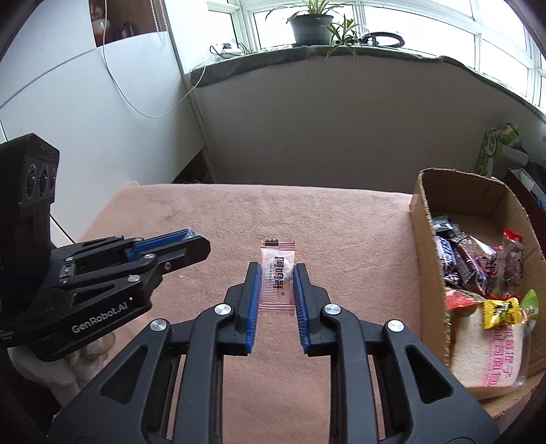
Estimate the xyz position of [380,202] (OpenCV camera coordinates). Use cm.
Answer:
(14.2, -1.8, 25.6)

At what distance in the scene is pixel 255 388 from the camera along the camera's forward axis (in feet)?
0.44

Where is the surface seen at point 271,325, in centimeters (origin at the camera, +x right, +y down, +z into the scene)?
(-0.2, 10.1, 17.6)

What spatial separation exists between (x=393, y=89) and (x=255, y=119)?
0.47 meters

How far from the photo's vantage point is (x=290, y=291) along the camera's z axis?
0.12m

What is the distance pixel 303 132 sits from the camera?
2.183 feet

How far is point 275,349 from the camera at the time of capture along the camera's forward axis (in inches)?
6.25

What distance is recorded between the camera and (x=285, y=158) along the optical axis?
29.87 inches

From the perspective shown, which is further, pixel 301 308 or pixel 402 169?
pixel 402 169

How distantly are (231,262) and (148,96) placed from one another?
59.2cm

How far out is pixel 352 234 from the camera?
0.23 m

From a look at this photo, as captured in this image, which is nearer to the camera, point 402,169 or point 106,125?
point 106,125

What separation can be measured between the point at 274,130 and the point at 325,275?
0.60 metres

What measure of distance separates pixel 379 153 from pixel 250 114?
462 mm

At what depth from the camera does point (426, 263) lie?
154mm

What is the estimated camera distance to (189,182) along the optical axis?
83.5cm

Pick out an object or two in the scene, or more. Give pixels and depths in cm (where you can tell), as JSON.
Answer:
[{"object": "wrapped bread", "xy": [491, 355]}, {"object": "yellow packet", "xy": [502, 313]}, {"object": "cardboard box", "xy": [423, 239], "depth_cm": 16.6}]
